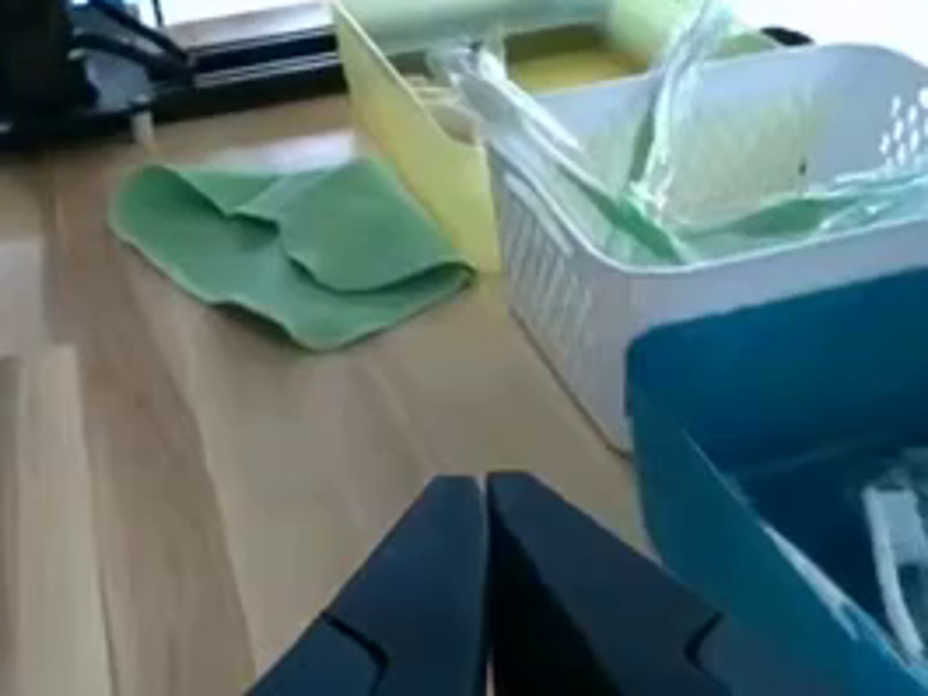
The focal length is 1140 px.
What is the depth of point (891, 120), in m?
0.492
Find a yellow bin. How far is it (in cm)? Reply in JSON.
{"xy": [583, 5], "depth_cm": 73.6}
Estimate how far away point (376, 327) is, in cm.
49.0
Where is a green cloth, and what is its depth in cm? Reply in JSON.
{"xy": [309, 246], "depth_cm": 53.7}
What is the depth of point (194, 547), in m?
0.389
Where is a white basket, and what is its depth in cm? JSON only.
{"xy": [894, 110], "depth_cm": 48.9}
